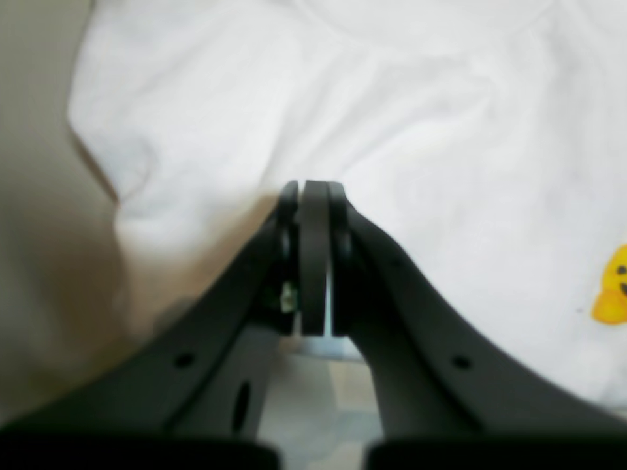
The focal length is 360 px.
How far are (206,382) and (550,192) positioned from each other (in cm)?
16.2

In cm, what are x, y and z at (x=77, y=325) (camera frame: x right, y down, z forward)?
(-10.0, 3.8, 15.3)

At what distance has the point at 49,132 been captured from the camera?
15.5 centimetres

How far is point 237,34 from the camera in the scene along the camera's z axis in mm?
153

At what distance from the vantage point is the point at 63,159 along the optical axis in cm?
15.5

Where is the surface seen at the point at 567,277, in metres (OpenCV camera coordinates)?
(0.112, 0.019, 0.155)

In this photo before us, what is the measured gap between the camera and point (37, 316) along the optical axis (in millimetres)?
154

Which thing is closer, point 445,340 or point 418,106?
point 445,340

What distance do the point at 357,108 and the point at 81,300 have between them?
0.143 meters

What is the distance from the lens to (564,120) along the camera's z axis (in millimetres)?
159

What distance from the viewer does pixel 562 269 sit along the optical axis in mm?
155

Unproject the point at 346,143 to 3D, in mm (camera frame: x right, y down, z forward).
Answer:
(14, -39, 153)

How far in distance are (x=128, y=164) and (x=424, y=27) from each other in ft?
0.460

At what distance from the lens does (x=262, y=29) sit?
0.154 m

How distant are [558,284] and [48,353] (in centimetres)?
22.2

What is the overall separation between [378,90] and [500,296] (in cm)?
10.4

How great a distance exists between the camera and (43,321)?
0.154 metres

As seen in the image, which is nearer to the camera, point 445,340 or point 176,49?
point 445,340

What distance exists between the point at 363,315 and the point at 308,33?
127mm

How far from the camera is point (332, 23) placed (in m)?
0.156
